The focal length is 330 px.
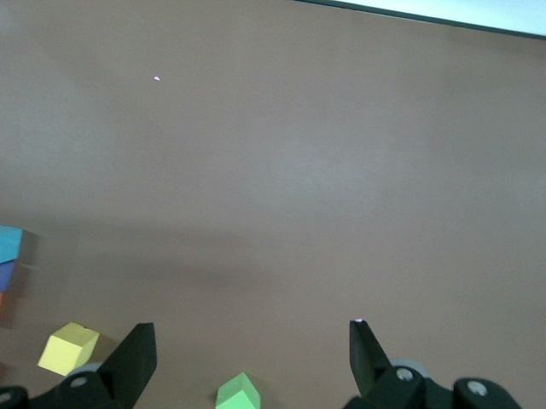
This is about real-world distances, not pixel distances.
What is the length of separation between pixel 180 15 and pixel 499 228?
0.744 meters

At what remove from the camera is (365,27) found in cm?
62.7

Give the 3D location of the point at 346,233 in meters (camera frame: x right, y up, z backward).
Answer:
(0.139, -0.055, -0.642)

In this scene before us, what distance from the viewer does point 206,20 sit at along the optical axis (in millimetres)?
617

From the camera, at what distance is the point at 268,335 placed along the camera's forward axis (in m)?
0.646

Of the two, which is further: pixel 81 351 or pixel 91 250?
pixel 91 250

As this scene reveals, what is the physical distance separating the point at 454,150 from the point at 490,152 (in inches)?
2.86

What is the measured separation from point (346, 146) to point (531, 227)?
406mm

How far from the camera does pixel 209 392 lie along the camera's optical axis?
0.647 meters

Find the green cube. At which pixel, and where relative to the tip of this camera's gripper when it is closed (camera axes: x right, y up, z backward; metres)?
(239, 393), offset (-0.054, -0.280, -0.429)

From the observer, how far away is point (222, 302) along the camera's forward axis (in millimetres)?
640

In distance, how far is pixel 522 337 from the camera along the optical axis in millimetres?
661

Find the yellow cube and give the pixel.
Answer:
[68,348]

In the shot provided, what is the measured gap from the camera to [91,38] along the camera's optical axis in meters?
0.612

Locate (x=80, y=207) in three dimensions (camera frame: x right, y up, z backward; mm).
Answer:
(-370, -3, -625)

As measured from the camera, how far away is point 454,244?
25.55 inches

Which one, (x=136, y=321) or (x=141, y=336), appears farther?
(x=136, y=321)

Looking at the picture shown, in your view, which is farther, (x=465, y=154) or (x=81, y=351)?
(x=465, y=154)

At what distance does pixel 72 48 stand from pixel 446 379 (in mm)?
972
